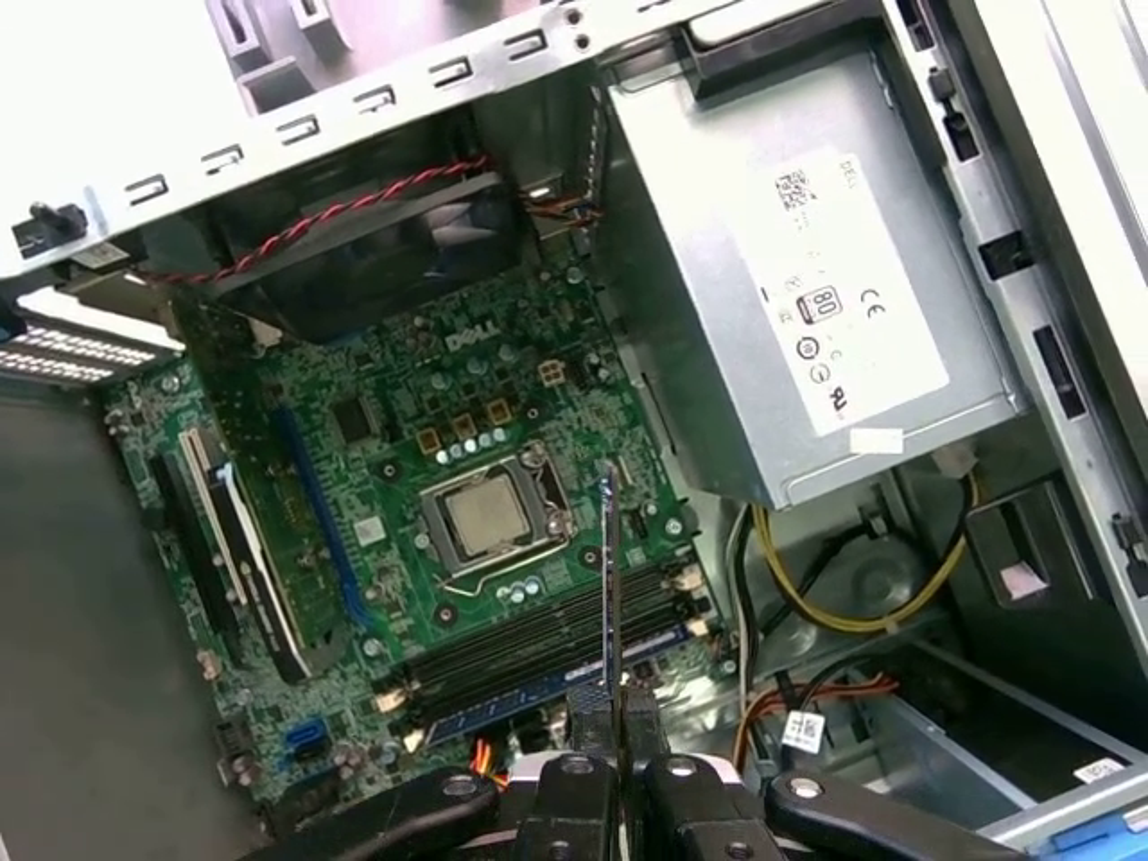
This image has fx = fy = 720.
Measured from the camera, the white label at (851, 327) is 20.6 cm away.
The depth of the green motherboard is 34.4 cm.
Tip to tip, the white label at (851, 327) measures about 7.7 cm.
Width-wise, the white label at (851, 327) comes in at 4.2 cm.
